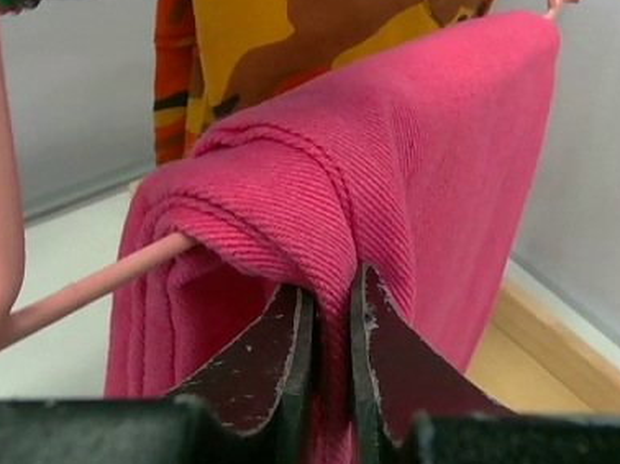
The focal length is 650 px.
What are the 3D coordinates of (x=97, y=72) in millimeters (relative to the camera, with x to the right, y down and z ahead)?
(-223, -168, 682)

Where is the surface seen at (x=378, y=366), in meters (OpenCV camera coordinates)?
(0.009, 0.018, 0.088)

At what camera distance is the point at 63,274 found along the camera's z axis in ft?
2.030

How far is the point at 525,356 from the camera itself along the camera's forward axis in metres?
0.627

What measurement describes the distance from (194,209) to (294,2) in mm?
281

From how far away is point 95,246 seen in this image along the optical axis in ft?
2.126

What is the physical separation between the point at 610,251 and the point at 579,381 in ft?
0.491

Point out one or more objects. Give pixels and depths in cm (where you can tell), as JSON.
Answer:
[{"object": "hanger bar", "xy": [74, 286]}, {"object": "trousers", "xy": [386, 153], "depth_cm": 15.1}]

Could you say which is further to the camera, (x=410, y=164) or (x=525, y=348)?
(x=525, y=348)

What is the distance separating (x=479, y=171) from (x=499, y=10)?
486mm

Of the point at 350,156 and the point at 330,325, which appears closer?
the point at 330,325

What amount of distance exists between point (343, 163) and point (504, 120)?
0.392 feet

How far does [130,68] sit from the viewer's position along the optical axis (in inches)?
27.79

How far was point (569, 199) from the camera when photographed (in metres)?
0.672

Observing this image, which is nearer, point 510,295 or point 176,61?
point 176,61

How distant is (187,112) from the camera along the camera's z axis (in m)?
0.418

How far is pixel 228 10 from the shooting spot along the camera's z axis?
14.42 inches

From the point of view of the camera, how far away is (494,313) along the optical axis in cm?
64.3
